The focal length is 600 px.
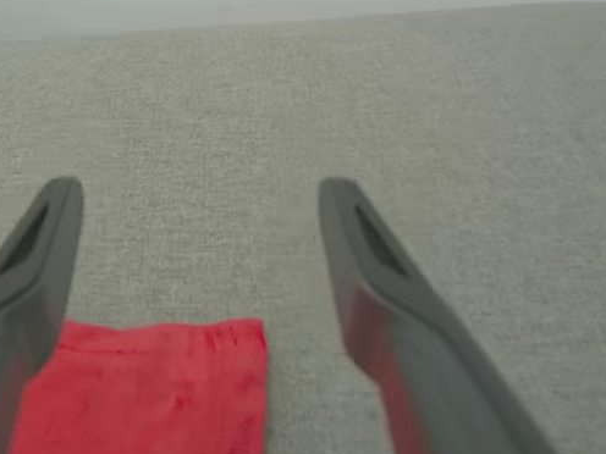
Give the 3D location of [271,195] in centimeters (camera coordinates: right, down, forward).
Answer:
(-1.4, -1.4, 25.9)

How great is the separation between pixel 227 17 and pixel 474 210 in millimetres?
393

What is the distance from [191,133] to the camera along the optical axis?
0.289 meters

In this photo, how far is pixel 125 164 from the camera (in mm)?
272

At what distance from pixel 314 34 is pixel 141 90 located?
11.9 cm

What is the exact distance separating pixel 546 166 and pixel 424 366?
229mm

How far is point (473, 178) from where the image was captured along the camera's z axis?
0.893 ft

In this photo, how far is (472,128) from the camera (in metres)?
0.296

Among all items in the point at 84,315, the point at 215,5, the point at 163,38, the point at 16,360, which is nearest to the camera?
the point at 16,360

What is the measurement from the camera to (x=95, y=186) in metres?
0.261

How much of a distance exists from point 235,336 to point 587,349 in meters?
0.117

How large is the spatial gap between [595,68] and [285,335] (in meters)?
0.236

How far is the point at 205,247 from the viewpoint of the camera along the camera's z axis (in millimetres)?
239

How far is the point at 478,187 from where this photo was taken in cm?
26.9

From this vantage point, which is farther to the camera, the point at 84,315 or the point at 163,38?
the point at 163,38

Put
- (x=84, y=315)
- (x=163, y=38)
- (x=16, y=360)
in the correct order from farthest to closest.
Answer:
(x=163, y=38)
(x=84, y=315)
(x=16, y=360)

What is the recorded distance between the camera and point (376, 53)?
0.349 meters

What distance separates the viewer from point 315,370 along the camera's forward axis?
0.208m

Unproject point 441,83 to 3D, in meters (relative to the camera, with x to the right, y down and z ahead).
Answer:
(0.072, -0.076, 0.324)

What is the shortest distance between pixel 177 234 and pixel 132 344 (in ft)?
0.179

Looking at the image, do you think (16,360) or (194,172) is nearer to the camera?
(16,360)

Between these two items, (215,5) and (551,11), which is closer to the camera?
(551,11)

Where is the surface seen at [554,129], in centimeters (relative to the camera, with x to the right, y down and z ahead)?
(11.5, -4.6, 29.7)
